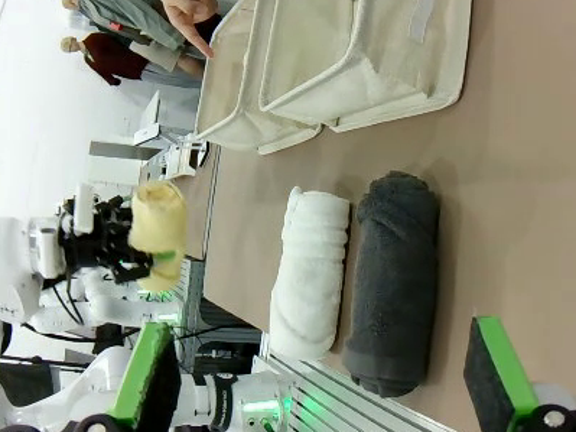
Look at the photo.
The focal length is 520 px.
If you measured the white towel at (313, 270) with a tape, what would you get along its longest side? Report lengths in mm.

209 millimetres

